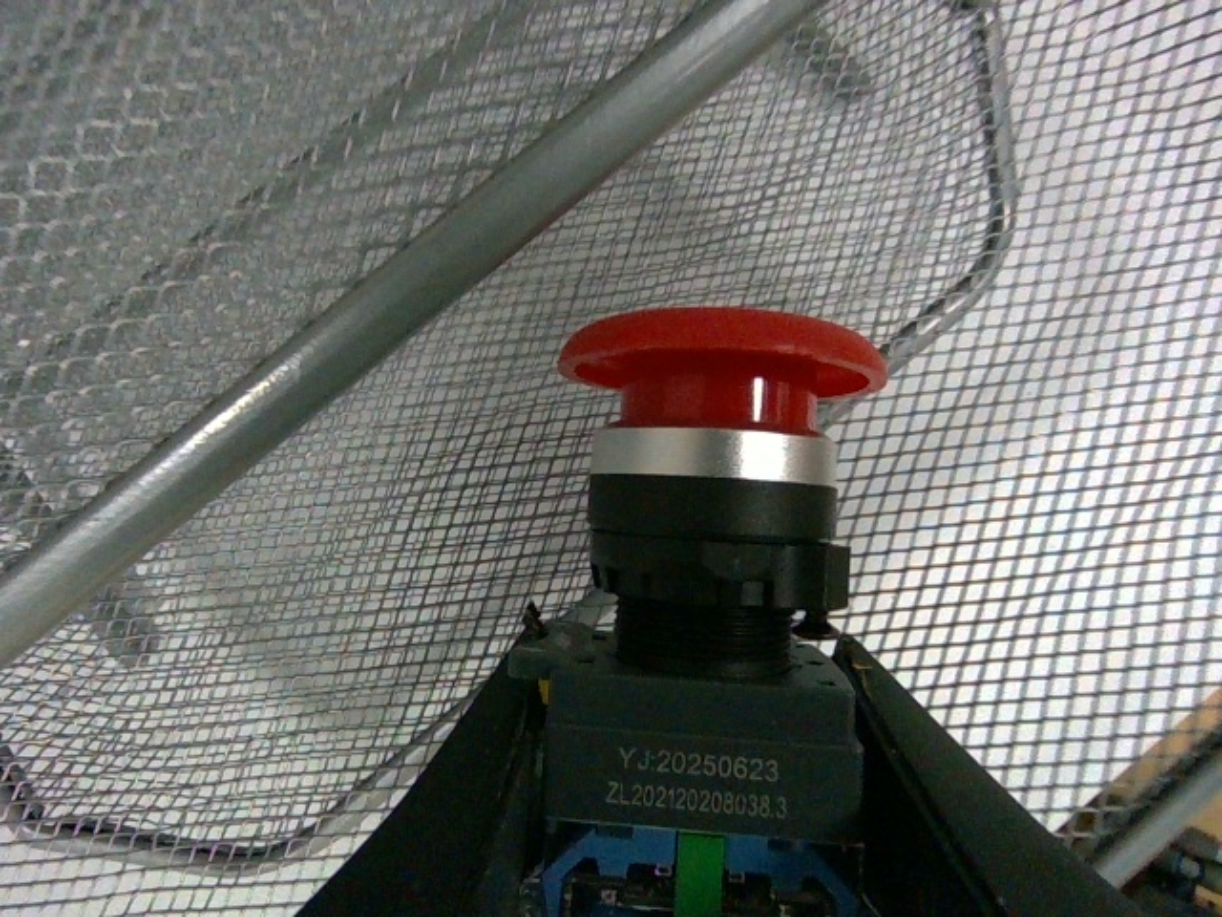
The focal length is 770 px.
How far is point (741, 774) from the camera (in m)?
0.074
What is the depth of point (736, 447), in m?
0.077
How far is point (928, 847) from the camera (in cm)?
6.9
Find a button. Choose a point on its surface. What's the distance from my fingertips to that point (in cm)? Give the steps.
Where the fingertips would meet: pixel (677, 630), depth ≈ 10.2 cm
Button: pixel (724, 365), depth ≈ 7.8 cm
Forward = object depth - fingertip depth = 7.8 - 10.2 = -2.4 cm
Right of the fingertips ≈ 0.3 cm
Down from the fingertips ≈ -3.2 cm
Total distance = sqrt(forward^2 + right^2 + down^2) = sqrt((-2.4)^2 + 0.3^2 + (-3.2)^2) = 4.0 cm
